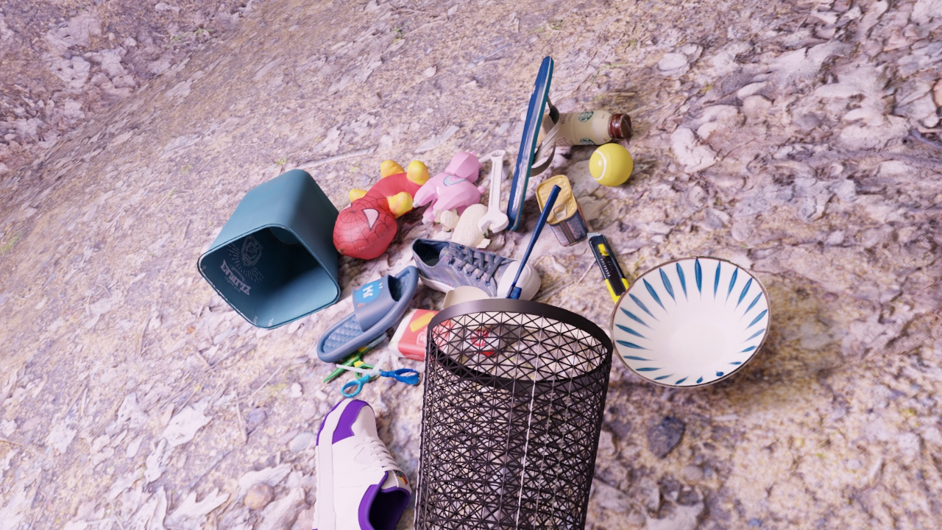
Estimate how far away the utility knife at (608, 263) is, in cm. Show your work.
Opposite edges: (589, 233), (619, 298)
Real size parallel to the image plane ≈ 9.9 cm
Size in the image = √((619 − 589)² + (298 − 233)²) = 72 px
Focal length ≈ 680 px
Distance = focal length × real size / size in the image = 680 × 9.9 / 72 = 93.5 cm
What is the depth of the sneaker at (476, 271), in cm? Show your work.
Opposite edges: (415, 262), (539, 277)
Real size parallel to the image plane ≈ 18.9 cm
Size in the image = √((539 − 415)² + (277 − 262)²) = 125 px
Distance = focal length × real size / size in the image = 680 × 18.9 / 125 = 102.8 cm
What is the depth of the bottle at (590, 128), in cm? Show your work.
Opposite edges: (538, 130), (631, 128)
Real size parallel to the image plane ≈ 15.5 cm
Size in the image = √((631 − 538)² + (130 − 128)²) = 93 px
Distance = focal length × real size / size in the image = 680 × 15.5 / 93 = 113.3 cm
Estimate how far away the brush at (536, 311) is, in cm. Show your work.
Opposite edges: (431, 320), (610, 339)
Real size parallel to the image plane ≈ 23.1 cm
Size in the image = √((610 − 431)² + (339 − 320)²) = 180 px
Distance = focal length × real size / size in the image = 680 × 23.1 / 180 = 87.3 cm
